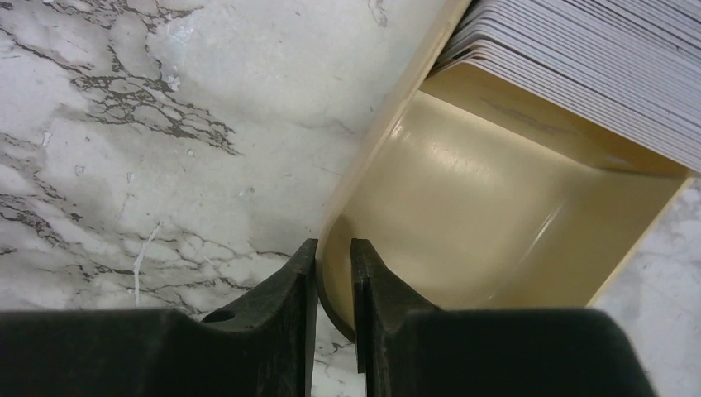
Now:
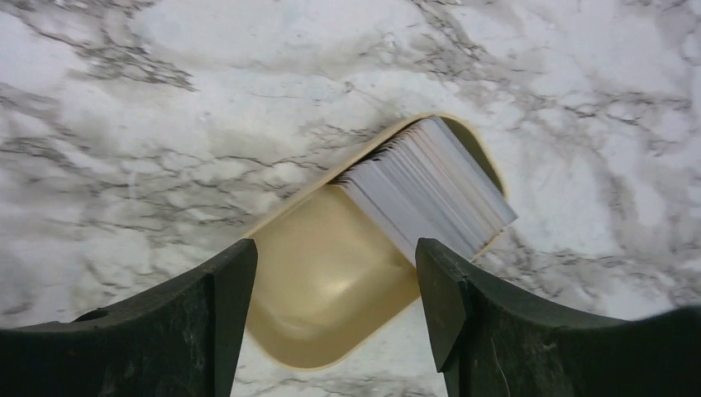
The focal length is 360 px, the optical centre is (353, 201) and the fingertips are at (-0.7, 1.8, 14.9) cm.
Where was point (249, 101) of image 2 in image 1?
[315, 179]
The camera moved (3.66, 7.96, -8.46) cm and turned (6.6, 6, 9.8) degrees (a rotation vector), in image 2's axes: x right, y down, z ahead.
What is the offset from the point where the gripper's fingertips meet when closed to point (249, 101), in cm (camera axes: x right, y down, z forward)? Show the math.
Match in image 1: (315, 179)
Lens distortion: small
Without the rotation = (315, 179) rotated by (-6.6, -6, -9.8) degrees = (277, 231)
Shift in y = 231 − 101 = 130 px
Pixels from centre = 231 − 201 = 30 px
Depth = (focal length × move down − pixels from centre × move ahead) ÷ shift = (360 × 7.96 − 30 × (-8.46)) ÷ 130 = (2865.6 − (-253.8)) ÷ 130 = 3119.4 ÷ 130 = 24.0 cm
Right of the camera = (x − centre x) × depth ÷ focal length = (249 − 353) × 24.0 ÷ 360 = -6.9 cm
Down from the camera = (y − centre y) × depth ÷ focal length = (101 − 201) × 24.0 ÷ 360 = -6.7 cm
From the fingertips = (right, down, depth) − fingertips = (-6.9, -6.7, 24.0) − (-0.7, 1.8, 14.9) = (-6.2, -8.5, 9.1) cm
Between the fingers? no
